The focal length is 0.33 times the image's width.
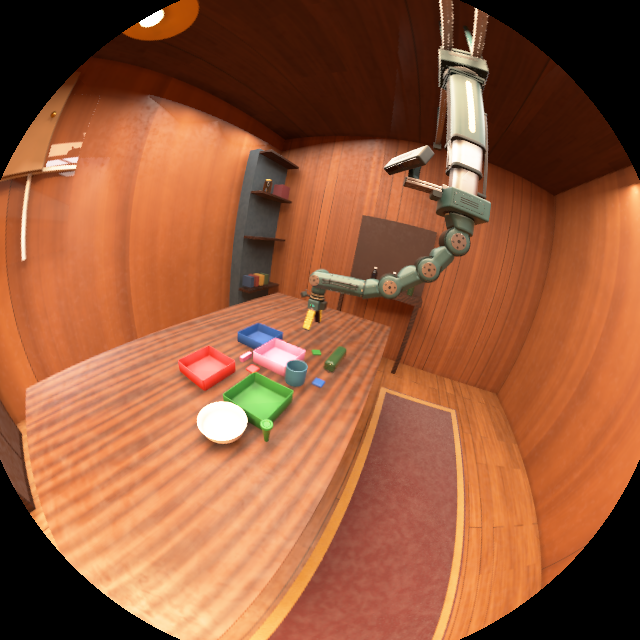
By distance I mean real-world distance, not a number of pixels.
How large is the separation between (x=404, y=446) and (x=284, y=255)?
8.879ft

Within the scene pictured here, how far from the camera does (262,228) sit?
2.484 meters

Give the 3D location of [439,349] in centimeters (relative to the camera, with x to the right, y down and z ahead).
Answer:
(151.1, 37.3, 234.9)

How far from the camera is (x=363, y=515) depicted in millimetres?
802

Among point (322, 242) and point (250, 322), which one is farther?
point (322, 242)

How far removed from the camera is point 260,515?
289 millimetres

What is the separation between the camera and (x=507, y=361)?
6.432ft

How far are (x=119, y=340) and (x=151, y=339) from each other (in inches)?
47.54

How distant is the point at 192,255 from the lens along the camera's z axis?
1.894 meters

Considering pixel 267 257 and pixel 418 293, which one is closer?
pixel 418 293

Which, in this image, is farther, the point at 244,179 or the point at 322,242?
the point at 322,242

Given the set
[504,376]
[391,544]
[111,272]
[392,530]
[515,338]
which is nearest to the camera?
[391,544]

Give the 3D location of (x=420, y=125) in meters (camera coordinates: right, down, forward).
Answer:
(1.056, -2.044, 1.349)

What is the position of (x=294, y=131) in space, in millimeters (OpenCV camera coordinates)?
(-350, -2588, 2055)

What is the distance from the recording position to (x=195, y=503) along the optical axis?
0.873 feet

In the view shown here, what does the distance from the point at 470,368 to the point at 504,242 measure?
5.400 feet

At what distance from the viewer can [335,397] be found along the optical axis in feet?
2.327

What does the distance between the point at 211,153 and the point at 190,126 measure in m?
0.421

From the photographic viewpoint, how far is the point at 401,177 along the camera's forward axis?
1.968 meters

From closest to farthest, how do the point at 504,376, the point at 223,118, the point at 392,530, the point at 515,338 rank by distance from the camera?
the point at 392,530 < the point at 223,118 < the point at 515,338 < the point at 504,376

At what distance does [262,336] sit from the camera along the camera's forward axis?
102.4cm

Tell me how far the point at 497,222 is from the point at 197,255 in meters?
3.441

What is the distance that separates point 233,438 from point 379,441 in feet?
4.305
